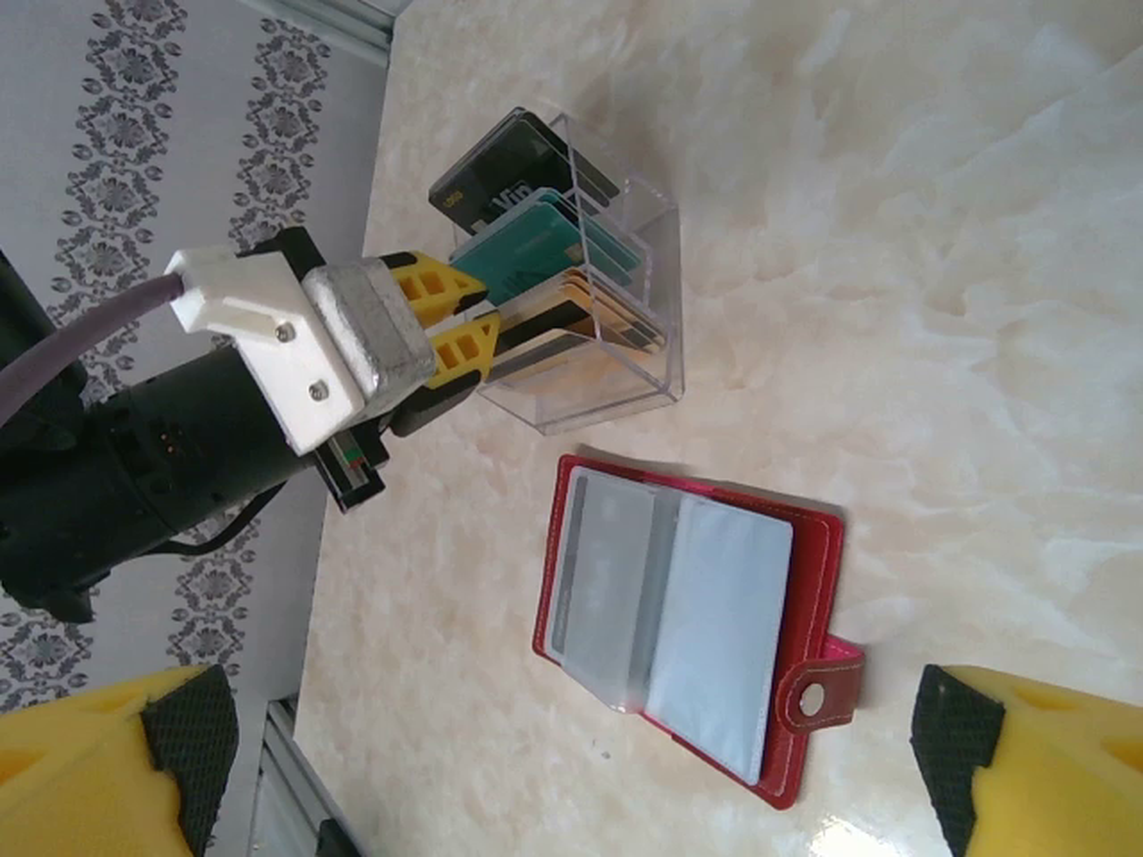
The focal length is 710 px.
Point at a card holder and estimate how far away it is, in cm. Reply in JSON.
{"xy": [815, 543], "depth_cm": 24.3}
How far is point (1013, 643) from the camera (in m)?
0.195
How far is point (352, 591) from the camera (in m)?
0.591
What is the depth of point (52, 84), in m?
0.602
